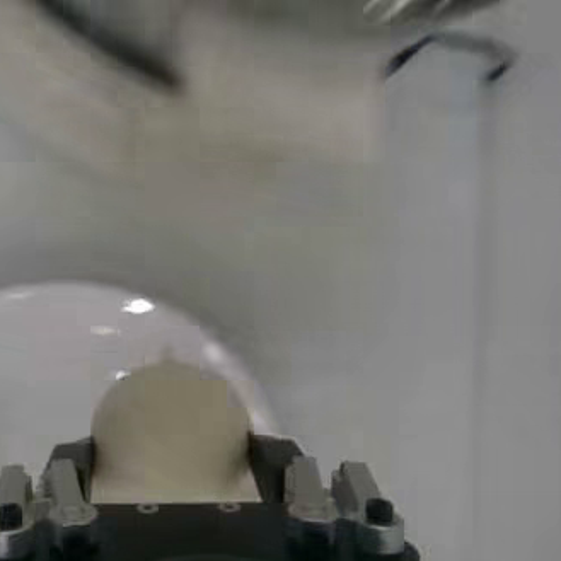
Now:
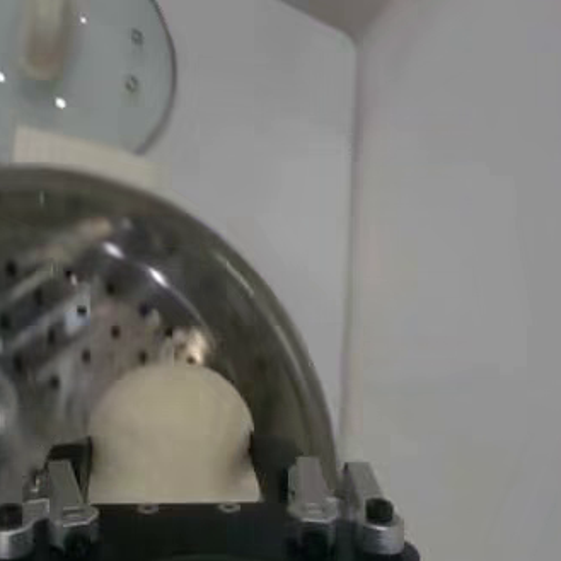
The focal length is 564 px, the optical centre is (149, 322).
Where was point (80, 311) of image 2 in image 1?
out of view
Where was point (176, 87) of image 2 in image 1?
out of view
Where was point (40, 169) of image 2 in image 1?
out of view
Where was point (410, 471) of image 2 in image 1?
out of view
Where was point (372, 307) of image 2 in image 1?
out of view
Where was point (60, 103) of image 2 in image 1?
out of view
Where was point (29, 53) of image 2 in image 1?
out of view
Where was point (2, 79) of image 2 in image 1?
out of view
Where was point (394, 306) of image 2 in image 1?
out of view
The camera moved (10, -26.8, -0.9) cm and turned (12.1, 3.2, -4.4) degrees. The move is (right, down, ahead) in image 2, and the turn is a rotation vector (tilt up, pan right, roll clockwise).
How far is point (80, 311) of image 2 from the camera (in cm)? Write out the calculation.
Same point in image 1: out of view, so can't triangulate
Depth by eye ≈ 34.4 cm
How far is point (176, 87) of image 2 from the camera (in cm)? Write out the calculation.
Same point in image 1: out of view, so can't triangulate
Depth by eye ≈ 58.7 cm
